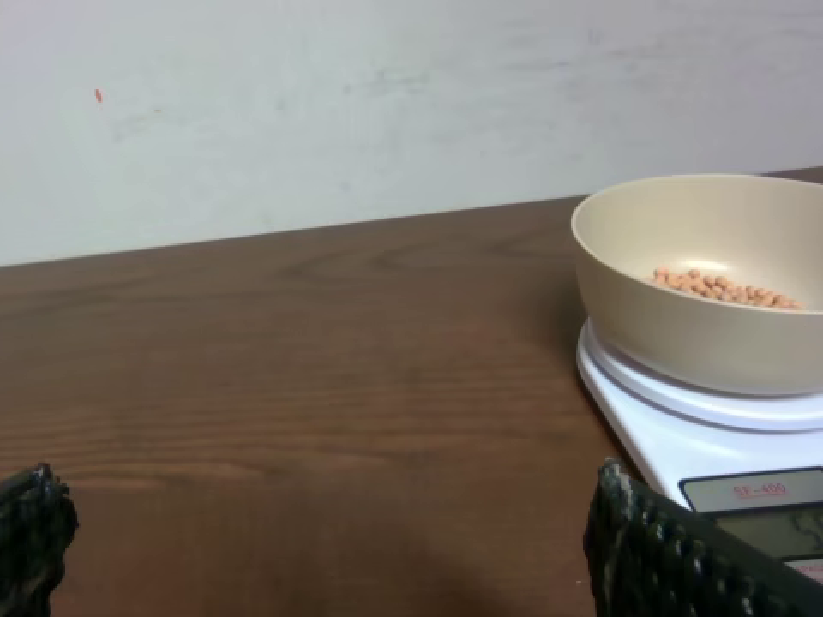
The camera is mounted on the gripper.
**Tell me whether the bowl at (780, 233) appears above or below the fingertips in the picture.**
above

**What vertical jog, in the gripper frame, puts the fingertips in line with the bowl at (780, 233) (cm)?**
down by 3.3

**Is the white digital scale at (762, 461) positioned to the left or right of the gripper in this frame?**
right

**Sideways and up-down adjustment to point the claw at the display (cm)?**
right by 19.7, down by 11.3

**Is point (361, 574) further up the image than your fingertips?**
no

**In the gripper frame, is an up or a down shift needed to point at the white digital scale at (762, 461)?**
down

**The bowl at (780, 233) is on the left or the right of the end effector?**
right

